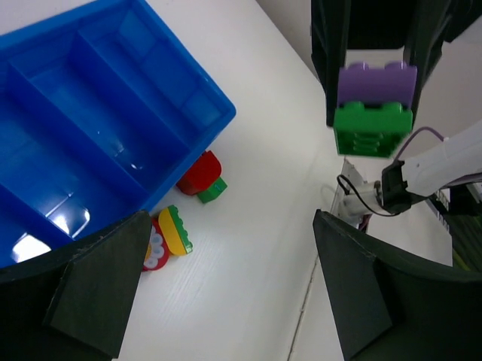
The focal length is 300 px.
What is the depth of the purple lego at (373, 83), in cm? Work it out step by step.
Actual size ≈ 3.2 cm
Edges: (338, 82), (414, 85)
Size in pixels = sqrt((414 - 338)^2 + (85 - 82)^2) = 76 px
Distance = focal length * actual size / size in pixels = 300 * 3.2 / 76 = 12.6 cm
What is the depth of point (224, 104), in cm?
40.6
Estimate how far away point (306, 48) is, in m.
0.738
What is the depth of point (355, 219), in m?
0.649
